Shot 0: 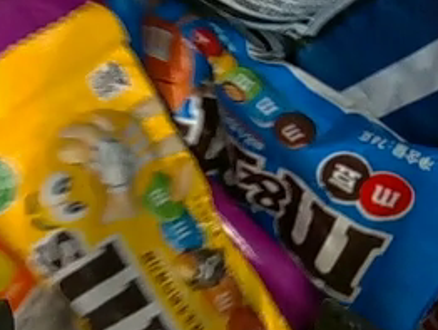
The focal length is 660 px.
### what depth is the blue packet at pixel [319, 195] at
161 millimetres

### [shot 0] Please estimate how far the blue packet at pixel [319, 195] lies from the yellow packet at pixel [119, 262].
52 millimetres

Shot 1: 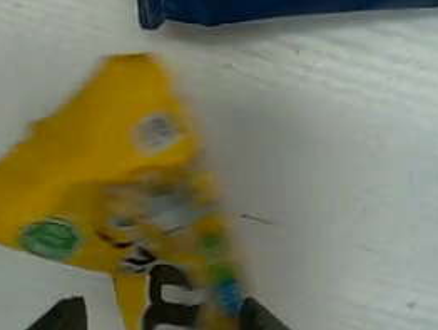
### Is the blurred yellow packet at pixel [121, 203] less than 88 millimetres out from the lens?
No

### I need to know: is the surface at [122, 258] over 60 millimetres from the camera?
Yes

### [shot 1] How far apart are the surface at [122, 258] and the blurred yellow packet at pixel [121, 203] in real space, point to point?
17 millimetres

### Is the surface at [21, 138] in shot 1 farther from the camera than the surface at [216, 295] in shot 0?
Yes

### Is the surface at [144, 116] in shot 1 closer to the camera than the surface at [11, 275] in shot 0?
Yes

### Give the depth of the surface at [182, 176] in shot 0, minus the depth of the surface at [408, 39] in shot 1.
-28 millimetres

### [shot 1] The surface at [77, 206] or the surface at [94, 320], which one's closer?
The surface at [77, 206]

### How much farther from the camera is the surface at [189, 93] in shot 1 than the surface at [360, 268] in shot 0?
30 millimetres

